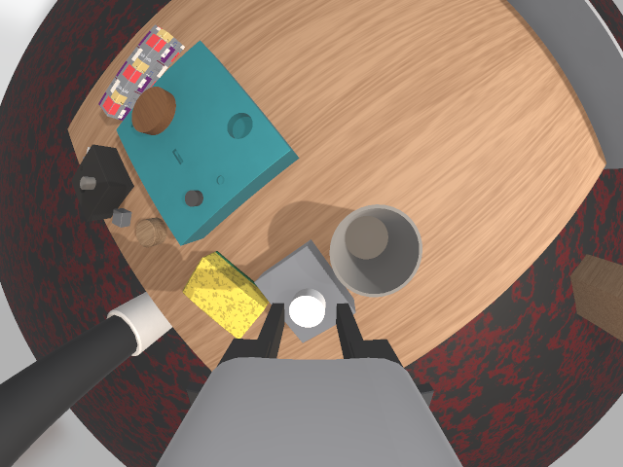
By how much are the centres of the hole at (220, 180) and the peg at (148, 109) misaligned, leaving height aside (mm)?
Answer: 122 mm
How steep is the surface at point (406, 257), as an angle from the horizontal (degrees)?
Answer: 81°
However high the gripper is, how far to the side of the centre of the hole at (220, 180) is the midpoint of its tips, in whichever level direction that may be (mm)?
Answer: 137 mm
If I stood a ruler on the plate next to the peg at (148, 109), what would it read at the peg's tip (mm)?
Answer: 18 mm
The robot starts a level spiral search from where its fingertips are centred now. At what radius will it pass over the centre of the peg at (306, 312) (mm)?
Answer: 31 mm
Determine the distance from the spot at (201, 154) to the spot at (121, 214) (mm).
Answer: 175 mm
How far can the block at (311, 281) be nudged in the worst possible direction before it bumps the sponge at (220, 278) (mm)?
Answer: 10 mm
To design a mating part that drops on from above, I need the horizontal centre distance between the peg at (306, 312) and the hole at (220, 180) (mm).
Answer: 154 mm
